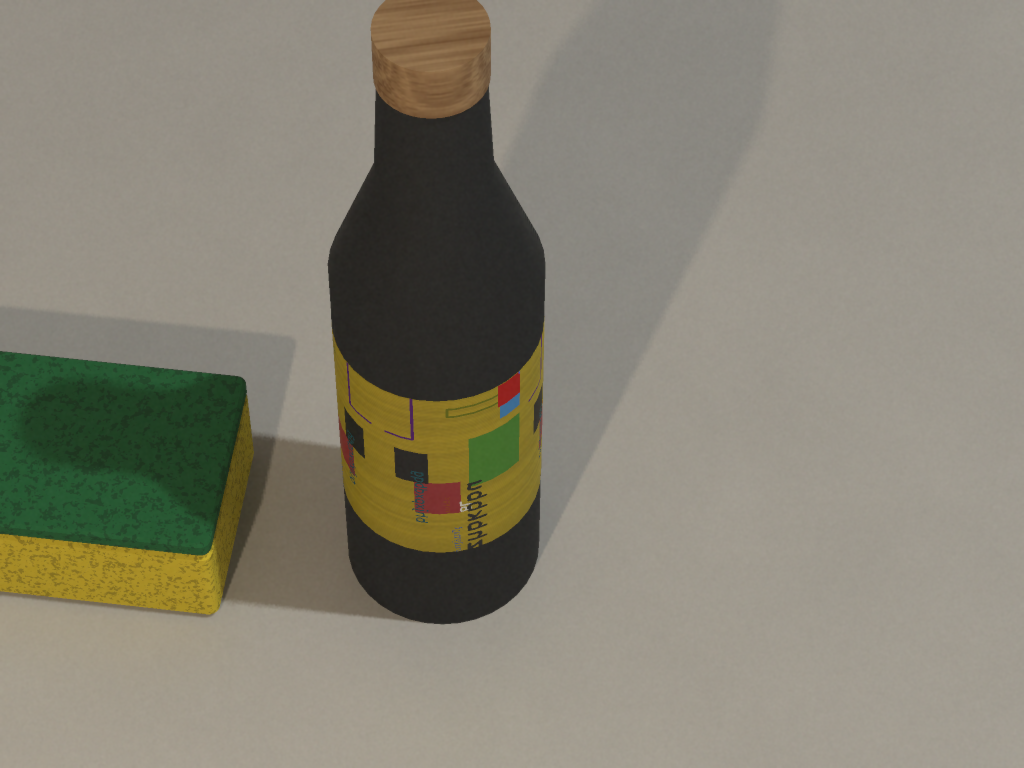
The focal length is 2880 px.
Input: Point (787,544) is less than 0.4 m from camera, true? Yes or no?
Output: No
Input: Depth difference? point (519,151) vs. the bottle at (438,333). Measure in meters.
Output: About 0.230 m further away.
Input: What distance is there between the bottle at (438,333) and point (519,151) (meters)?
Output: roughly 0.240 m
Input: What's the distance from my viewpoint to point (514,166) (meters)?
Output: It's roughly 0.997 m from the lens.
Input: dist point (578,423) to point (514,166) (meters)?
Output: approx 0.112 m
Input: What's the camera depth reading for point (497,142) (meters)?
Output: The camera is 1.004 m from point (497,142).
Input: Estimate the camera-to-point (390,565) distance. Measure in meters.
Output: Roughly 0.866 m from the viewpoint.
